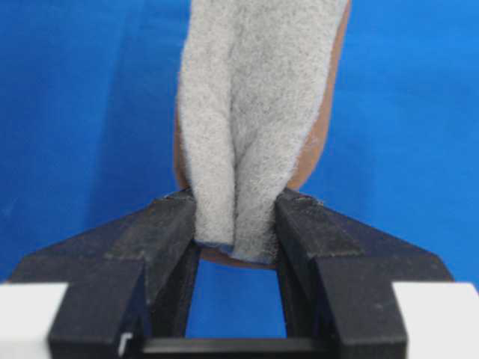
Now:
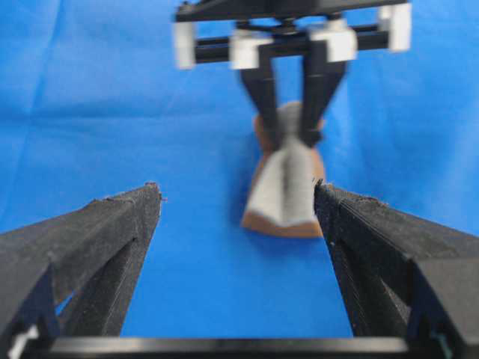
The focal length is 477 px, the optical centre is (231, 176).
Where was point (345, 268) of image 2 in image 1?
on the gripper
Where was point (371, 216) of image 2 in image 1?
on the gripper
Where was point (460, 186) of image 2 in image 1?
out of view
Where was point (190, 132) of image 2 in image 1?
[420, 63]
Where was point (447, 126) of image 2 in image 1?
out of view
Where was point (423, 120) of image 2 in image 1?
out of view
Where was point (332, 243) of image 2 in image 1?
on the gripper
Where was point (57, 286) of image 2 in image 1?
on the gripper
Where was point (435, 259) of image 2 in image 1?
on the gripper
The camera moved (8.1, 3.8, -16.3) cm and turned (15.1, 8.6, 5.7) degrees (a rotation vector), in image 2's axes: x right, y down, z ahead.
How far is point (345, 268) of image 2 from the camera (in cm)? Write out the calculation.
Match in image 1: it moves with the camera, so can't triangulate
Depth ~ 13.6 cm
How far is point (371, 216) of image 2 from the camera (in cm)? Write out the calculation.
Match in image 1: it moves with the camera, so can't triangulate
Depth ~ 12.1 cm
